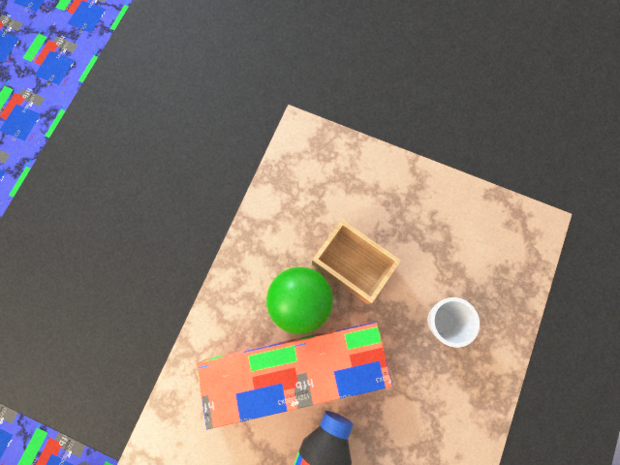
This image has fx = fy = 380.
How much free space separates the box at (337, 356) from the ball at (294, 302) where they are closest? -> Roughly 0.5 cm
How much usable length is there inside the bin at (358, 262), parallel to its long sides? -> Roughly 6.6 cm
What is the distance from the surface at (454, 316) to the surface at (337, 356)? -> Roughly 14.0 cm
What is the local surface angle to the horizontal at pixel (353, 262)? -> Roughly 0°
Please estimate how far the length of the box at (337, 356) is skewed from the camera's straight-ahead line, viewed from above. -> Roughly 78°
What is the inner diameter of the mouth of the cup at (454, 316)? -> Roughly 4.1 cm
